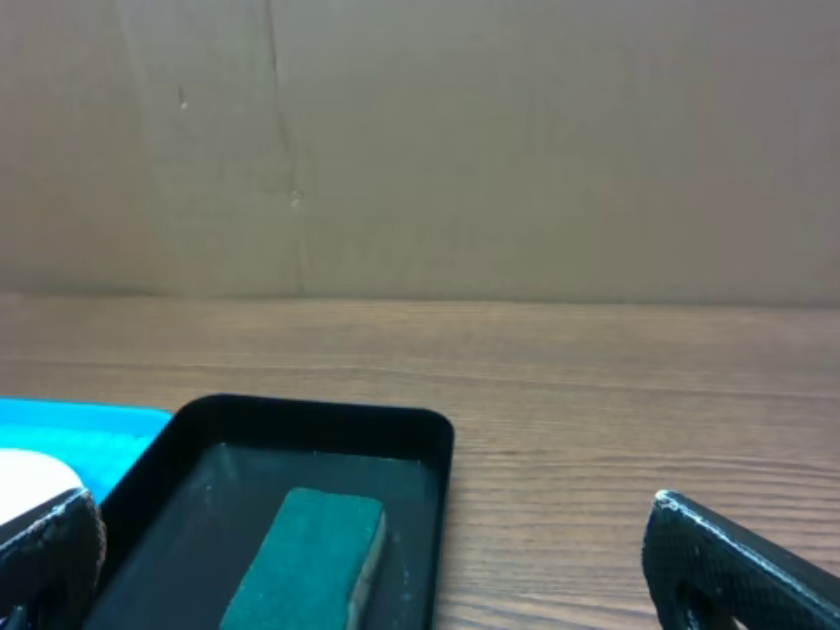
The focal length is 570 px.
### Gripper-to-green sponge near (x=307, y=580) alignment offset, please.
I'd say 30 millimeters left and 155 millimeters down.

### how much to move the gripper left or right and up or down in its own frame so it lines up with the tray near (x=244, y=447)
It's 91 millimeters left and 183 millimeters down in the gripper's frame.

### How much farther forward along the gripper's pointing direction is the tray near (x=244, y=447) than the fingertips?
Looks like 255 millimeters.

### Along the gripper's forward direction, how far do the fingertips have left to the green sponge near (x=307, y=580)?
About 119 millimeters, forward only.

